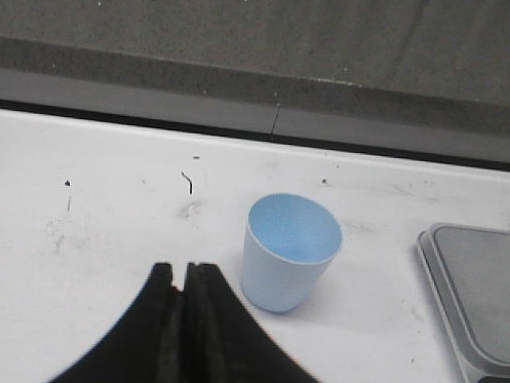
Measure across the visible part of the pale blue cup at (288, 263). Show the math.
Actual span ≈ 9.9 cm
Endpoints: (281, 312), (300, 196)
Span in pixels = sqrt((300 - 281)^2 + (312 - 196)^2) = 118 px
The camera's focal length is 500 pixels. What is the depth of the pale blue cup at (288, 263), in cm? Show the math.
Distance from the camera = focal length * actual span / span in pixels = 500 * 9.9 / 118 = 41.9 cm
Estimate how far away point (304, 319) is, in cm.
43.5
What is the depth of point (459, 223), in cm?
54.6
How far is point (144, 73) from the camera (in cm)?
55.3
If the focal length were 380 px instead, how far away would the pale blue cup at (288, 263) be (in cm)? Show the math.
Distance from the camera = focal length * actual span / span in pixels = 380 * 9.9 / 118 = 31.9 cm
